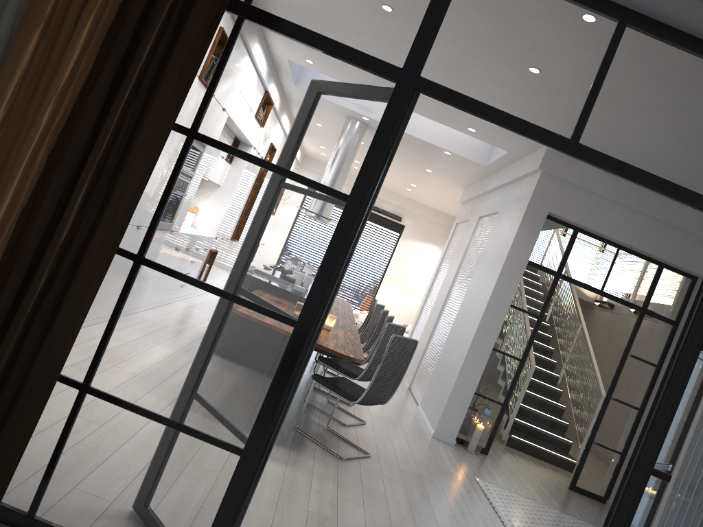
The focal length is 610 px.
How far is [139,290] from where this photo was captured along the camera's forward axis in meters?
2.29

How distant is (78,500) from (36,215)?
1098 mm

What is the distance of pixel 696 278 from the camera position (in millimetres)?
6736

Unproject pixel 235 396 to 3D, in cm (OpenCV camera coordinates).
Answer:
(-44, 56, 229)

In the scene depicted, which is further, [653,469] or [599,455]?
[599,455]

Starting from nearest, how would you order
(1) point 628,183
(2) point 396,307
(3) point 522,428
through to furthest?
(1) point 628,183, (3) point 522,428, (2) point 396,307

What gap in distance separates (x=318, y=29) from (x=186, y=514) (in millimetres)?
1902

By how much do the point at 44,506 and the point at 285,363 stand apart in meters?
1.04

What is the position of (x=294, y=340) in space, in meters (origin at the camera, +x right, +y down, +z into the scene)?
(-0.21, 0.35, 2.29)

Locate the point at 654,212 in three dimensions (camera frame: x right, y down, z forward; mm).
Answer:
(3238, -376, 6502)

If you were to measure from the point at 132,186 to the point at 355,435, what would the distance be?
3.96 metres

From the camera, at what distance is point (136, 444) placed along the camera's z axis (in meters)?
2.28

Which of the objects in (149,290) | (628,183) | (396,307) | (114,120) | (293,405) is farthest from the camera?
(396,307)

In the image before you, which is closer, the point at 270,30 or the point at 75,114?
the point at 75,114

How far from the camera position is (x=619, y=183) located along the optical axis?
650 centimetres

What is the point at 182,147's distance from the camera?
2296 millimetres

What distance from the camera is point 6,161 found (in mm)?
1989

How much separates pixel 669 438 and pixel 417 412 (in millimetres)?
5307

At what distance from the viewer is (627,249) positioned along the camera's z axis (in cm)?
673

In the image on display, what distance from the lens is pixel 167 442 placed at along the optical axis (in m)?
2.28

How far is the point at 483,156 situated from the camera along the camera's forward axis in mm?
8529

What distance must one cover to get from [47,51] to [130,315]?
0.96 m

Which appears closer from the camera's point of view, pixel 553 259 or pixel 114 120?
pixel 114 120
